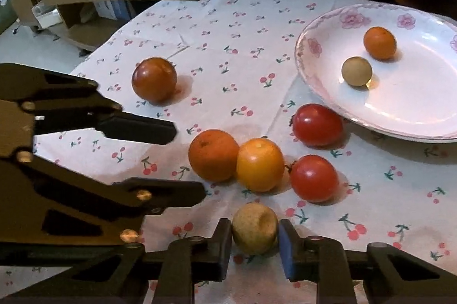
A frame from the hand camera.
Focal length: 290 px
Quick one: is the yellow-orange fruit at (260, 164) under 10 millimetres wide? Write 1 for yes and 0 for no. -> 0
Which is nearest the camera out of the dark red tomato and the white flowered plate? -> white flowered plate
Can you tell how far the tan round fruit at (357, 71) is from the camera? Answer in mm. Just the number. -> 208
